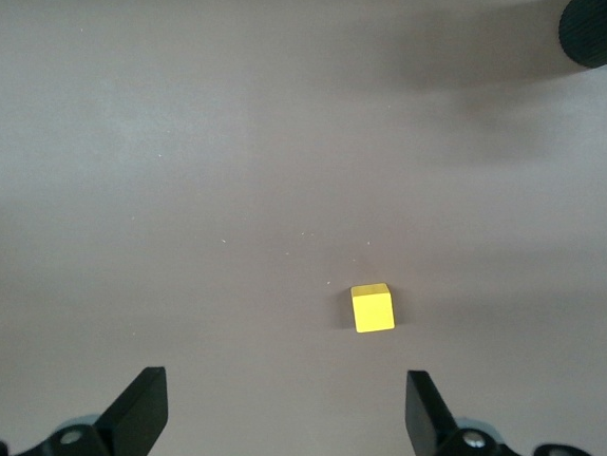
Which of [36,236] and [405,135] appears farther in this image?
[36,236]

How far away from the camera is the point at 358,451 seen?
0.60 meters

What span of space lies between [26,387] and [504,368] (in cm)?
71.3

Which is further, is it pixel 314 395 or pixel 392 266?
pixel 314 395

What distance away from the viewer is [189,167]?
1.846ft

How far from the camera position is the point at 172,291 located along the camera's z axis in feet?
1.94

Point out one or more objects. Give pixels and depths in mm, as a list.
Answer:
- block [372,307]: 520 mm

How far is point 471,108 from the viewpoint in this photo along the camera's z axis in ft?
1.72

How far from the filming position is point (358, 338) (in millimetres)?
580

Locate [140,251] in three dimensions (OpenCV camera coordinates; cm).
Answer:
(-23.0, 3.4, 58.5)

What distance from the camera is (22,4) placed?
549 mm

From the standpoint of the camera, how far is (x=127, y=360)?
24.07 inches

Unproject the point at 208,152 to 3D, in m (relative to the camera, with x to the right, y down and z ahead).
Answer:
(-0.128, -0.102, 0.558)

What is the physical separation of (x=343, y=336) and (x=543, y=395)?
301mm

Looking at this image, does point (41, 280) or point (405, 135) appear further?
point (41, 280)

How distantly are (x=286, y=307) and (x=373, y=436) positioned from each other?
23.6 centimetres

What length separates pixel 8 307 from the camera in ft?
2.01

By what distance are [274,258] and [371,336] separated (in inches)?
6.94
